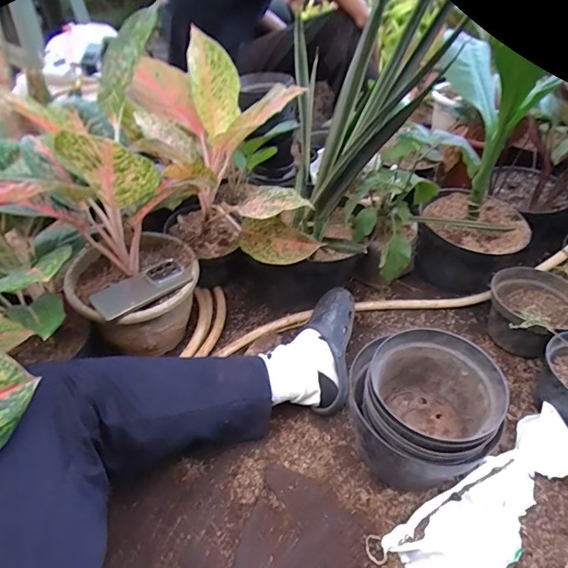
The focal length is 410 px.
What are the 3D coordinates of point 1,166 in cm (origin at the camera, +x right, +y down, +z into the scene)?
(-44.4, -18.5, 63.7)

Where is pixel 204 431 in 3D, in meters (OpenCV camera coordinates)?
(-0.118, 0.219, 0.604)

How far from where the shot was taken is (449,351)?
61.3 centimetres

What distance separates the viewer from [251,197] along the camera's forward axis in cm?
78.1

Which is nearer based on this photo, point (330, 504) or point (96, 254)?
point (330, 504)

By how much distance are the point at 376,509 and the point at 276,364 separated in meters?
0.27

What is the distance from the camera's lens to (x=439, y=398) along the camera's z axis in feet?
2.16

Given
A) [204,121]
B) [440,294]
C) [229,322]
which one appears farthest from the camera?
[440,294]

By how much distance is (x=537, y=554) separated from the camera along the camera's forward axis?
52.4 centimetres

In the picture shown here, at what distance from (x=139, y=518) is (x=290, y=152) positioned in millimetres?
868

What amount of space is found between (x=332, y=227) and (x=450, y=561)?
60.4 cm

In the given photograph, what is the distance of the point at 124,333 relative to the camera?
2.358 feet

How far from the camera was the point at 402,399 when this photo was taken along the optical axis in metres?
0.66

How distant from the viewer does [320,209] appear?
2.632 feet

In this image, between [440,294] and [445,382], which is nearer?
[445,382]

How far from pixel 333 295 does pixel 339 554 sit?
456 mm

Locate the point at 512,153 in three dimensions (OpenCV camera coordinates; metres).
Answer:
(0.559, -0.318, 0.990)

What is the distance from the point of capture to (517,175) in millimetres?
1111

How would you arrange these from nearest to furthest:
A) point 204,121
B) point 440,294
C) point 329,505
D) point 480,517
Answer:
point 480,517
point 329,505
point 204,121
point 440,294

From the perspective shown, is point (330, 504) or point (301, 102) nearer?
point (330, 504)

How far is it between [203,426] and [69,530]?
210 millimetres

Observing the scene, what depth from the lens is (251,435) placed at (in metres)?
0.69

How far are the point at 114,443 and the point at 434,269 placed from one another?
30.71 inches
